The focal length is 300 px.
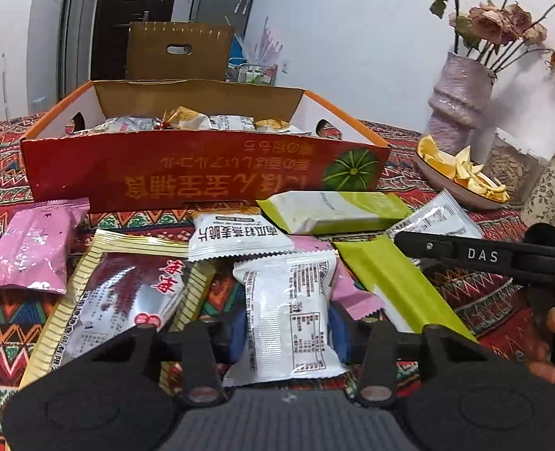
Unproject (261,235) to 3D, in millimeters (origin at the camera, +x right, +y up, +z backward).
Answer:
(-10, -6, -178)

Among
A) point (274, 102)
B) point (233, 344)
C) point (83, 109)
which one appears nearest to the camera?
point (233, 344)

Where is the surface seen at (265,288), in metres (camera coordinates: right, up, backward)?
(-0.006, -0.031, -0.141)

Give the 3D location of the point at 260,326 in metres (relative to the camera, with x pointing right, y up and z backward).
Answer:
(-0.008, -0.047, -0.131)

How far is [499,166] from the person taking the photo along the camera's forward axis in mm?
459

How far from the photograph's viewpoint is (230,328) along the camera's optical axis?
10.4 centimetres

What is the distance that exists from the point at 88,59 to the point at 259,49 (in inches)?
117.37

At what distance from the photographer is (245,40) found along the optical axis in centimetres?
238.5

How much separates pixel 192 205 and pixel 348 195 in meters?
0.139

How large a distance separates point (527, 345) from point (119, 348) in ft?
0.956

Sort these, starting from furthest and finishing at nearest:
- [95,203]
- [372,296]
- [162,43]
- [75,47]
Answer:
[75,47], [162,43], [95,203], [372,296]

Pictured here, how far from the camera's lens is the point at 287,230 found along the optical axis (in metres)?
0.220

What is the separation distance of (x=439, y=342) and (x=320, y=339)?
60 millimetres

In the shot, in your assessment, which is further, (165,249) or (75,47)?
(75,47)

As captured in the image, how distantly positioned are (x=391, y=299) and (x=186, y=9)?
4.625 metres

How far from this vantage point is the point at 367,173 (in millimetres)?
272

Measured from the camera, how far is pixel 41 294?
138 mm

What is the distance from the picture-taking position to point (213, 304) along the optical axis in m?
0.168

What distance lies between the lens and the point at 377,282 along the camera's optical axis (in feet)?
0.624

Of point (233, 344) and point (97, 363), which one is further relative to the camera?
point (233, 344)

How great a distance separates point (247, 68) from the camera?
5.455 feet

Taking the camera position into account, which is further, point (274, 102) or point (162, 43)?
point (162, 43)

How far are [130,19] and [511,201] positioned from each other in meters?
4.643
